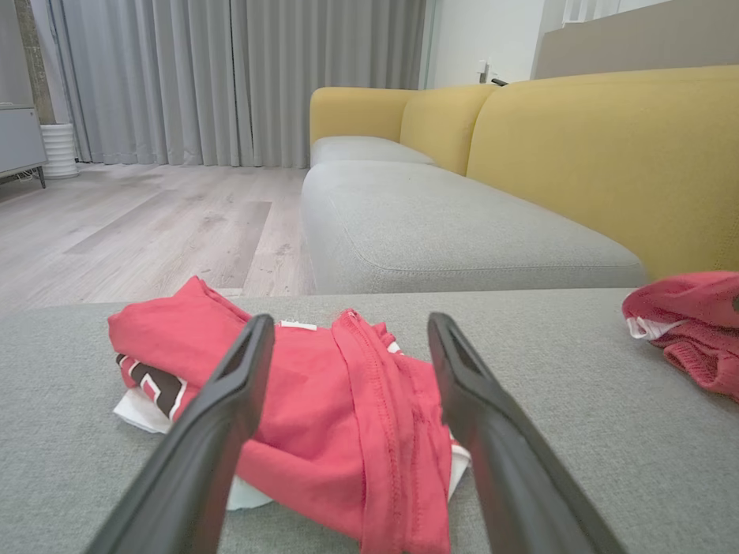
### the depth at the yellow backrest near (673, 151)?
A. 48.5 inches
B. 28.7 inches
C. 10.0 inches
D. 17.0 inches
B

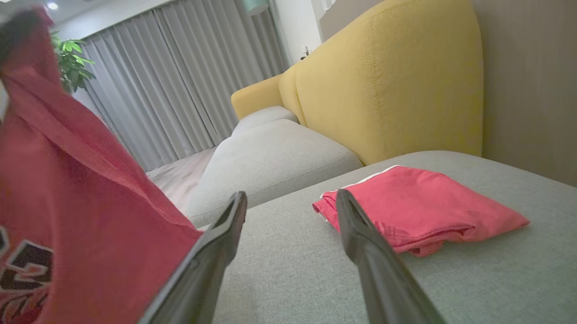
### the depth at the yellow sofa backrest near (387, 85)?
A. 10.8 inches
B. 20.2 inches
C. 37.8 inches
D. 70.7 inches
B

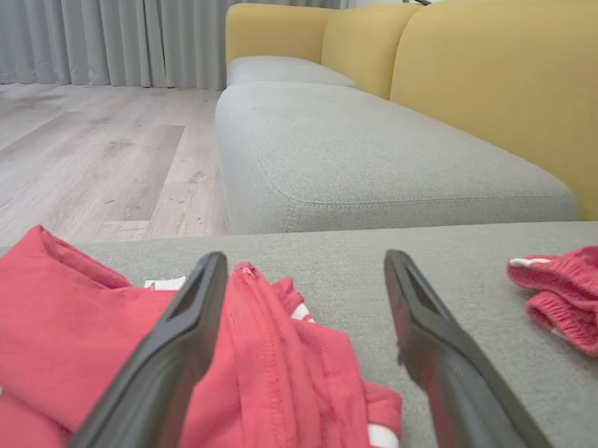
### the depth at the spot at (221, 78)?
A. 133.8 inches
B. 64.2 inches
A

